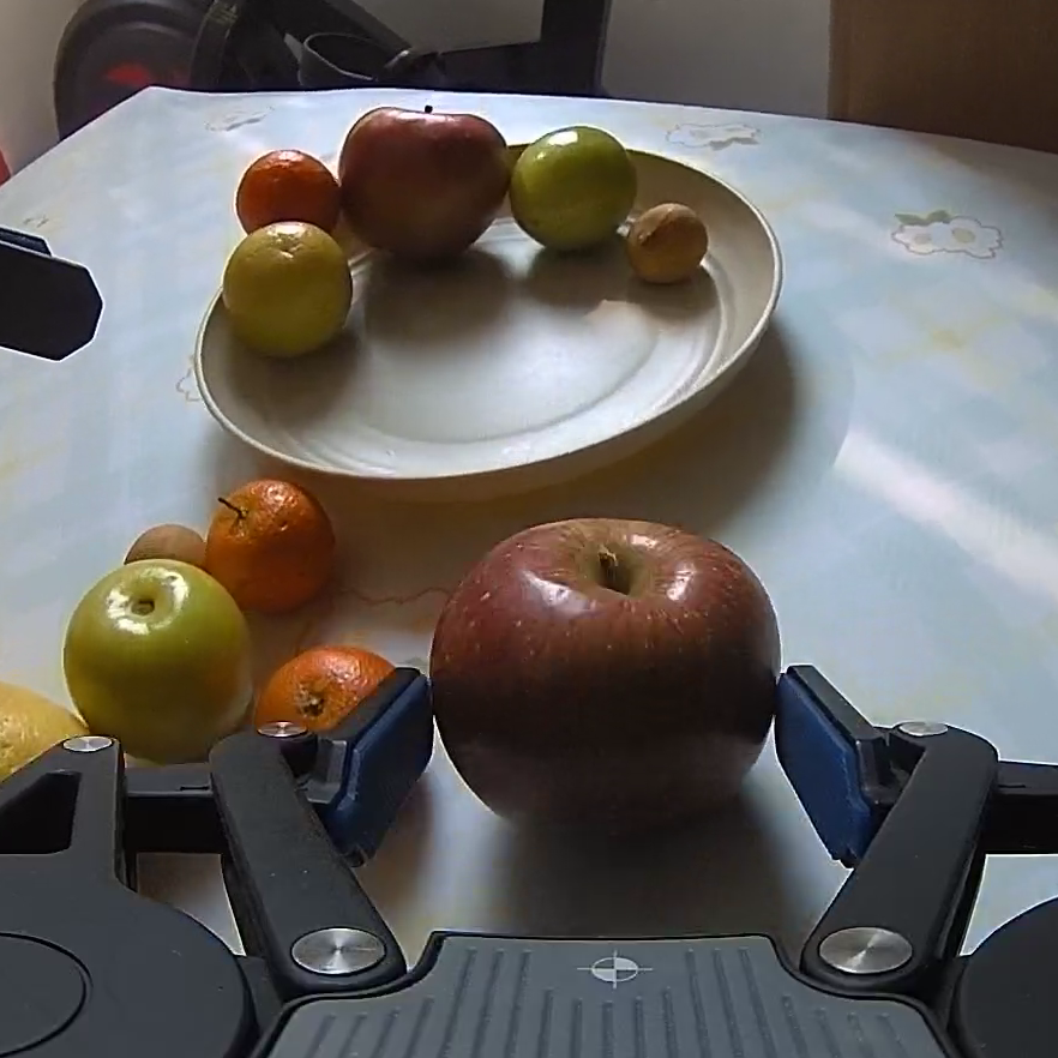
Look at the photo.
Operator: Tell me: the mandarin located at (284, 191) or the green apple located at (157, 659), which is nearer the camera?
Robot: The green apple.
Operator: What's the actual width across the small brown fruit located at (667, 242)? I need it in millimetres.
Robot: That'd be about 28 millimetres.
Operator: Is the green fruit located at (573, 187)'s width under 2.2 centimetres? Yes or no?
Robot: No.
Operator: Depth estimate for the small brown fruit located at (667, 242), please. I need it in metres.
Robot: The depth is 0.299 metres.
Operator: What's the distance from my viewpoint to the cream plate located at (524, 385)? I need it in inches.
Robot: Maybe 11.1 inches.
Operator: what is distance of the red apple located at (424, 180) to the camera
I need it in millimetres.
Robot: 302 millimetres, roughly.
